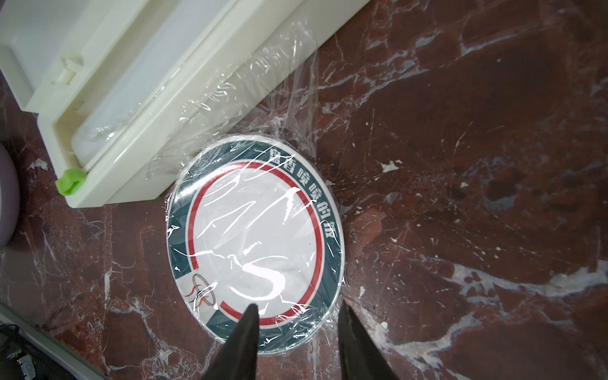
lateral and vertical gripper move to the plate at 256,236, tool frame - Left: 1.6 inches, down: 1.6 inches.
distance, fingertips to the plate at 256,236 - 4.6 inches.
